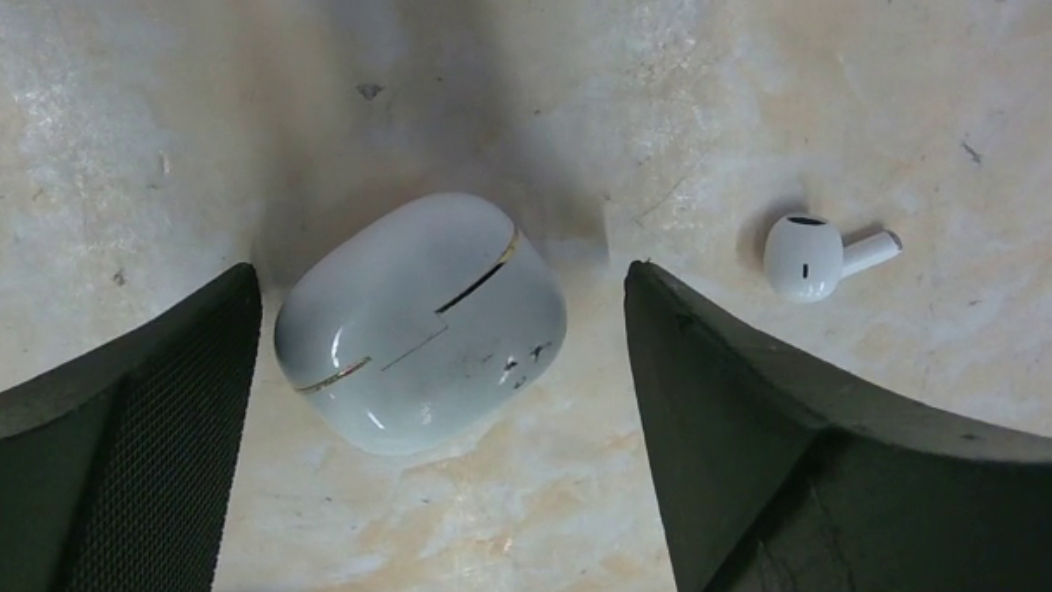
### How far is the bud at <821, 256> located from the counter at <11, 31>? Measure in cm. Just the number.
16.1

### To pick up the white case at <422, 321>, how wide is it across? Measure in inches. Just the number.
1.9

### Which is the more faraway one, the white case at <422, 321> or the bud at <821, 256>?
bud

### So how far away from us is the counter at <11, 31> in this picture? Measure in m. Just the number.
0.131

